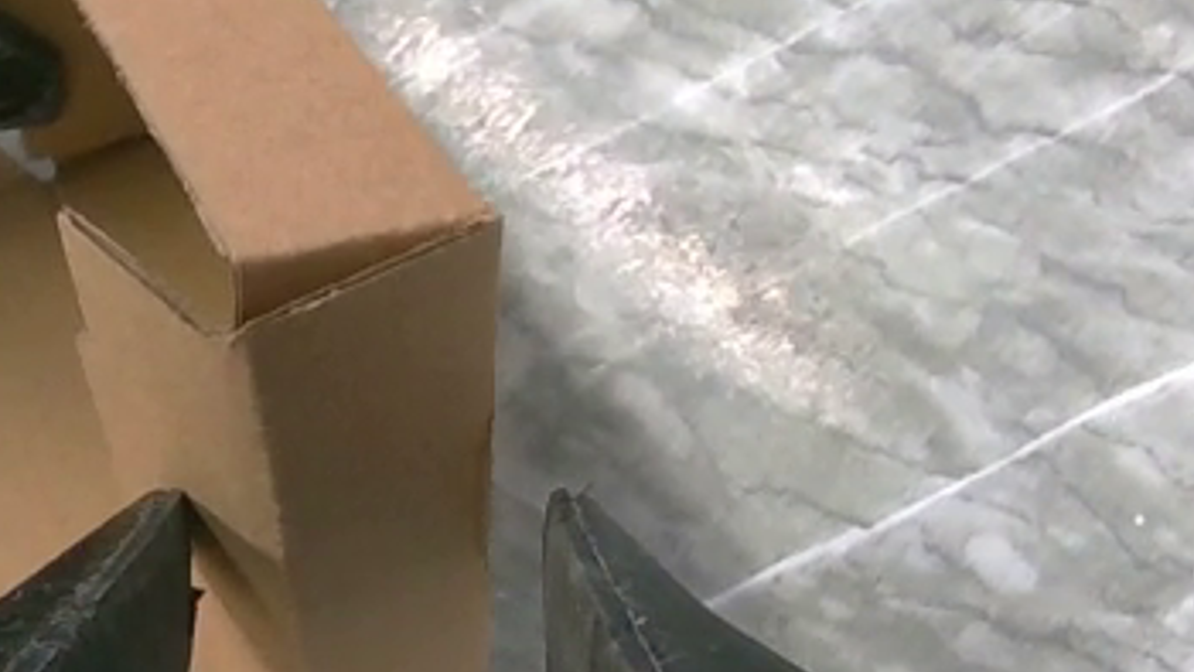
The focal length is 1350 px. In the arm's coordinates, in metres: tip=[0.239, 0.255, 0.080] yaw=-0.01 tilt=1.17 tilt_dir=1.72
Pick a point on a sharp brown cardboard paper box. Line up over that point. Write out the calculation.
Sharp brown cardboard paper box: at (254, 247)
Going straight down, the gripper lands at: (362, 523)
Error right in the picture: about 0.008 m (as if seen from straight overhead; perspective puts the point's pixel left of the landing spot)
Error up in the picture: about 0.018 m
Picture right, in the arm's axes = (cos(yaw), sin(yaw)) = (cos(-0.01), sin(-0.01)) = (1.000, -0.010)
Picture up, in the arm's axes = (-sin(yaw), cos(yaw)) = (0.010, 1.000)
Move = error right * picture right + error up * picture up = 0.008 * (1.000, -0.010) + 0.018 * (0.010, 1.000) = (0.008, 0.018) m
Goal = tip + move = (0.239, 0.255) + (0.008, 0.018) = (0.247, 0.273) m
Distance to move = sqrt(0.008^2 + 0.018^2) = 0.01970 m
Lined up already (within 0.02 m)? 0.01970 < 0.02, so yes
